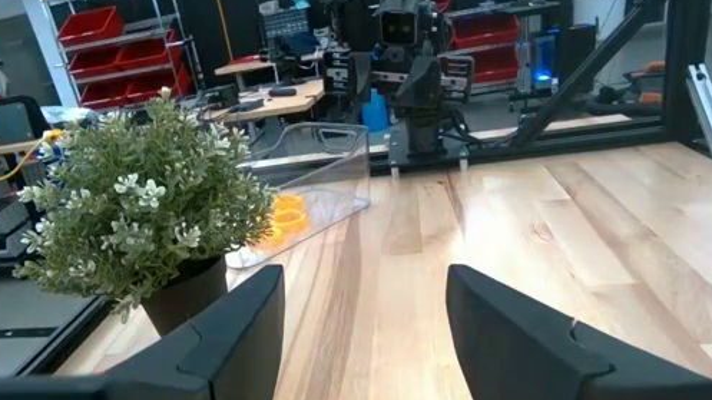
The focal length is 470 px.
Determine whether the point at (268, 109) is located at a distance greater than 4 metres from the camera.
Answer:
No.
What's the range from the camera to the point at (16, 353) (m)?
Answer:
1.92 metres.
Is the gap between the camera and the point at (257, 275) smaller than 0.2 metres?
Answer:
Yes.
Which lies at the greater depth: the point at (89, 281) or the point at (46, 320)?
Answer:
The point at (46, 320).
